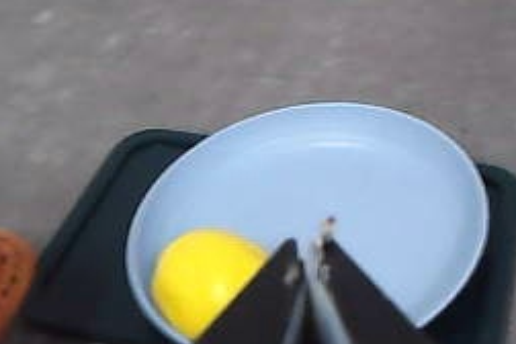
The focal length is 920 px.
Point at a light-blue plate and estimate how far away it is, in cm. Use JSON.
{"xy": [371, 168], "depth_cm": 55.5}
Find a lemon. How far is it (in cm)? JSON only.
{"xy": [207, 263], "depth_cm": 45.2}
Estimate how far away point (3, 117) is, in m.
0.662
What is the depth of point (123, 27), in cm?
73.8
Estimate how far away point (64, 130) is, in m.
0.643
